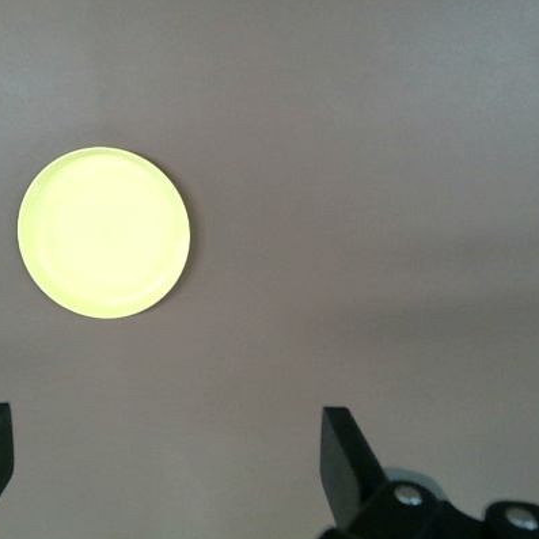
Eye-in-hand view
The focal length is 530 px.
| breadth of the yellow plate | 18.5cm |
